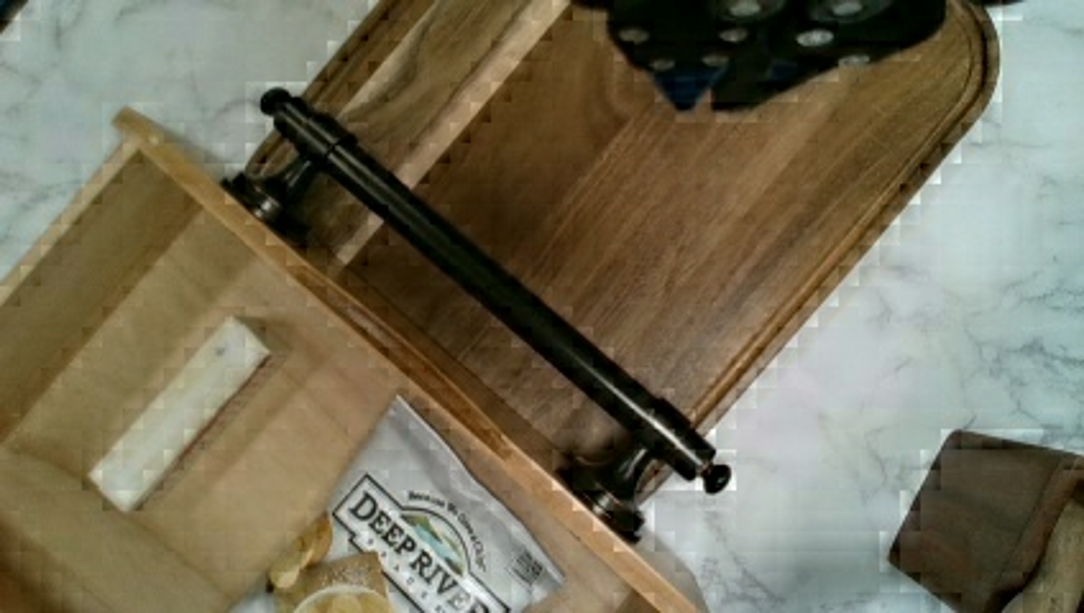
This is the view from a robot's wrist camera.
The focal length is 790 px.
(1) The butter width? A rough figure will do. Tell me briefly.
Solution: Somewhere near 3cm.
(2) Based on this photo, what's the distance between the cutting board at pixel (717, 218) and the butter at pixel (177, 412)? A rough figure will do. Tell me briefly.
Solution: Somewhere around 31cm.
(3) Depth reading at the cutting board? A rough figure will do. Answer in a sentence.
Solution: It's roughly 44cm from the lens.
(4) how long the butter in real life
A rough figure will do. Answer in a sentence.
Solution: I'd say 12cm.
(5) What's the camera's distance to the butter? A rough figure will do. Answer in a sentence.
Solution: The depth is 42cm.
